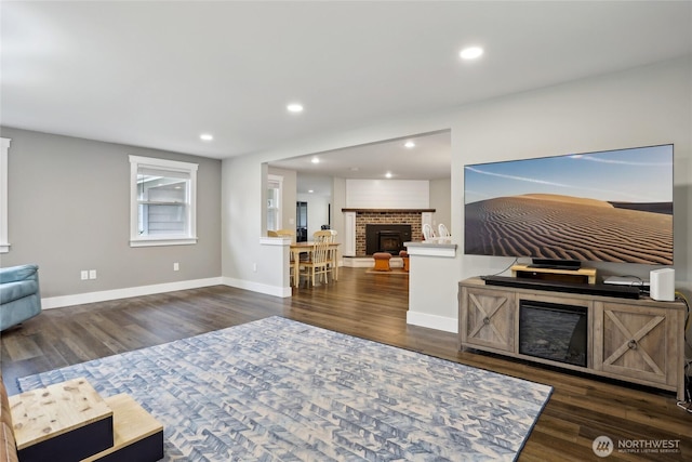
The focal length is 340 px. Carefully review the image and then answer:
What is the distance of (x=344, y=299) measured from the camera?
538cm

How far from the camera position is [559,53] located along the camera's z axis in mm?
2496

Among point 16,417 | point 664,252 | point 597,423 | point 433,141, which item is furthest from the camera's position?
point 433,141

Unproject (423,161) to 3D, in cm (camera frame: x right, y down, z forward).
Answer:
(156, -140, 693)

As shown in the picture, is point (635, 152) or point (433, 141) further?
point (433, 141)

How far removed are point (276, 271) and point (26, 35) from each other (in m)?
3.98

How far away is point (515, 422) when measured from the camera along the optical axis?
1988mm

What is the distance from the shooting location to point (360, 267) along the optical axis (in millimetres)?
9516

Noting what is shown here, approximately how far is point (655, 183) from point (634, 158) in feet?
0.73

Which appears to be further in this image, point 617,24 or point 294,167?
point 294,167

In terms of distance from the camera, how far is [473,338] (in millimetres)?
3049

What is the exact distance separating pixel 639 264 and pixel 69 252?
6594 mm

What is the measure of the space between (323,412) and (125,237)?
4.85 m

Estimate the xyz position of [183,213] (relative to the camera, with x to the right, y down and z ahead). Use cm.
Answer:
(-296, -31, 625)

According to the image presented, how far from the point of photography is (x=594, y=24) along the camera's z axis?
7.03 feet

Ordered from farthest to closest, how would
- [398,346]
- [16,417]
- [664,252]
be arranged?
1. [398,346]
2. [664,252]
3. [16,417]

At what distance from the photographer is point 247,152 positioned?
5922 millimetres

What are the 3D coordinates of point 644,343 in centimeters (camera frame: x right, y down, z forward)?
(203, 76, 233)

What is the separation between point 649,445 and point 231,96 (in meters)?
3.98

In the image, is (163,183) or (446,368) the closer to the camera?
(446,368)

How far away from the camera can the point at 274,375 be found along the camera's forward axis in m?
2.61

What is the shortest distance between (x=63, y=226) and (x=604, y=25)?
6.32m

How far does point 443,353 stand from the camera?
306cm
